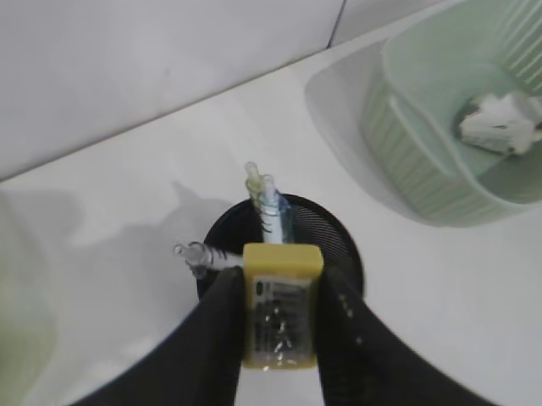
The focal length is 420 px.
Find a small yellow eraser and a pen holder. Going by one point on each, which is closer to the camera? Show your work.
Small yellow eraser: pixel (283, 272), depth ≈ 10.5 cm
Pen holder: pixel (315, 226), depth ≈ 22.6 cm
Compare the depths: 10.5 < 22.6
Closer to the camera: small yellow eraser
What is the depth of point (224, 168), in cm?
32.9
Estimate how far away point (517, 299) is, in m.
0.318
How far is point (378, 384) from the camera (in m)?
0.066
